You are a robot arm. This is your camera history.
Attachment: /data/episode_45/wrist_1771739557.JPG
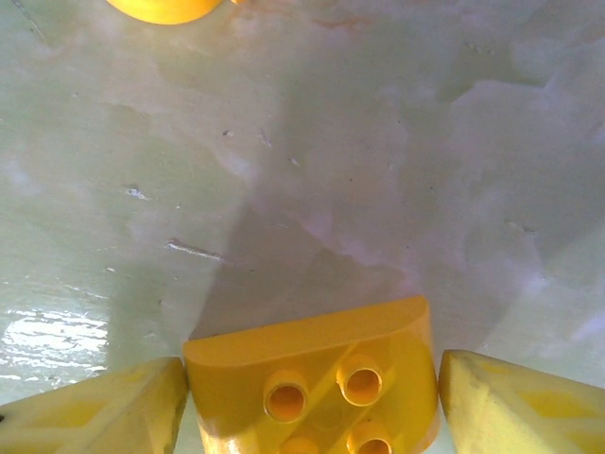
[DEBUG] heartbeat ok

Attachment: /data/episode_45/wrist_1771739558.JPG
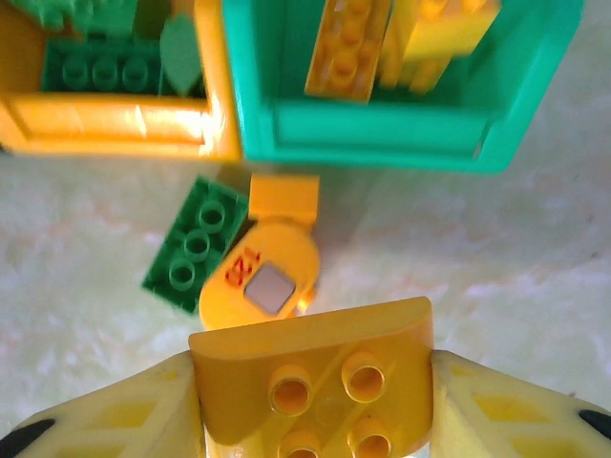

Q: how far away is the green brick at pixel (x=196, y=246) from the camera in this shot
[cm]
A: 18.7 centimeters
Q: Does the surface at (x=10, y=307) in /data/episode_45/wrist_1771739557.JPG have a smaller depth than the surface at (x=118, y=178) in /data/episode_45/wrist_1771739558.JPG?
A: Yep
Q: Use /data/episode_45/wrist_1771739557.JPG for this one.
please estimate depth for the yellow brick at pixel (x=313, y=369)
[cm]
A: 7.7 centimeters
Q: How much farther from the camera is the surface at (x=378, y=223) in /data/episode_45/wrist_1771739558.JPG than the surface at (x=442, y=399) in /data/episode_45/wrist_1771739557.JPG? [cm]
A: 10.7 centimeters
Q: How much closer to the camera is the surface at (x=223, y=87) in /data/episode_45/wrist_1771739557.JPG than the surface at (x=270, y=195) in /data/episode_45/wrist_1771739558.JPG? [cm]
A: 8.5 centimeters
